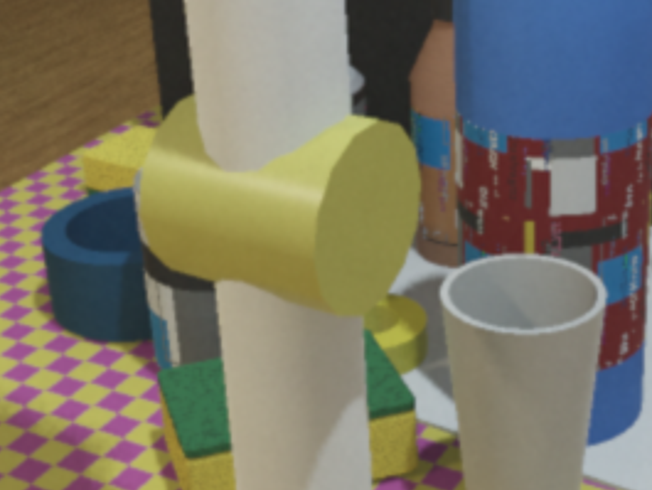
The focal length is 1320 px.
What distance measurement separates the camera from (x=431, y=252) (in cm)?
78.9

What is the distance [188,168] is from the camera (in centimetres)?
39.6

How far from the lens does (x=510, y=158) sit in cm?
56.3

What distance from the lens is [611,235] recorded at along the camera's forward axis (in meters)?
0.576

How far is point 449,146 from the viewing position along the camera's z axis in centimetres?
75.1

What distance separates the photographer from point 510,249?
0.582 meters

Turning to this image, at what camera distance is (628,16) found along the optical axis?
53.5cm

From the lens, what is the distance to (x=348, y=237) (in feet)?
1.270
